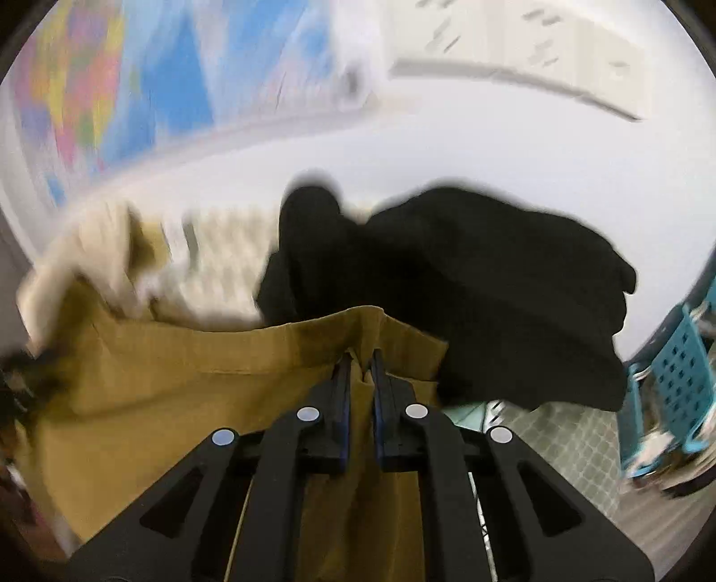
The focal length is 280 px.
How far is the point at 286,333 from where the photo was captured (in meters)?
0.152

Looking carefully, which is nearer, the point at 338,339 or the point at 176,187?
the point at 338,339

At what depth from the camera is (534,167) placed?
6.72 inches

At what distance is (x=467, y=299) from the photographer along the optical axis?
158 millimetres

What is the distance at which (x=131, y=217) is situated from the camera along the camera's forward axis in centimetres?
29.2

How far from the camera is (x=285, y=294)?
0.165m

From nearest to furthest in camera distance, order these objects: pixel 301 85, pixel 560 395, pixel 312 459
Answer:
pixel 312 459 → pixel 560 395 → pixel 301 85

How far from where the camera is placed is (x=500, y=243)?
0.157m

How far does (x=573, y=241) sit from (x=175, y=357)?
299mm

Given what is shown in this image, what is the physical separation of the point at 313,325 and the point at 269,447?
0.089m

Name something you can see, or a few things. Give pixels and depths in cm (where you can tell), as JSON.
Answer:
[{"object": "teal perforated basket", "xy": [676, 372]}, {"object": "crumpled black garment", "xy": [492, 291], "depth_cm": 15.5}]

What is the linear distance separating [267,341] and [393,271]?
8.6 centimetres

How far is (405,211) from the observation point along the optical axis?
174 millimetres

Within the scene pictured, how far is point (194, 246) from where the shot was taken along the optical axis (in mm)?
270

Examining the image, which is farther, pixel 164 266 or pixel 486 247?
pixel 164 266

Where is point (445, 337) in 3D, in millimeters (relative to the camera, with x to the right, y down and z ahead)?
(54, 23, 165)

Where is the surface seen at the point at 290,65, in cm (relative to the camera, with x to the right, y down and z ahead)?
(-5.8, -20.3, 17.3)

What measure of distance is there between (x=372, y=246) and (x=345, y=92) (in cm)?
14.3
